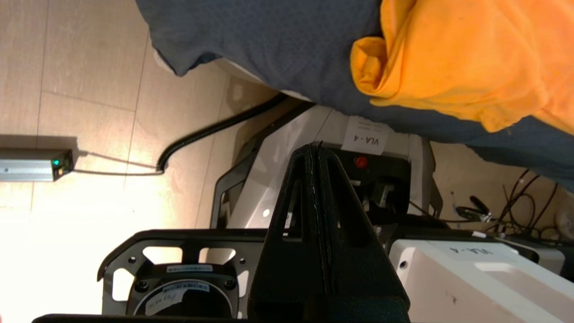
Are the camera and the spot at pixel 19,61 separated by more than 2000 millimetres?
no
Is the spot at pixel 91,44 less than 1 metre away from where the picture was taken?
yes
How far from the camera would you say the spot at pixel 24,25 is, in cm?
69.2
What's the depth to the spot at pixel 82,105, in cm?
76.5
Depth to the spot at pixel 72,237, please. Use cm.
83.7
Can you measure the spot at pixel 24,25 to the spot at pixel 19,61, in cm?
8.7
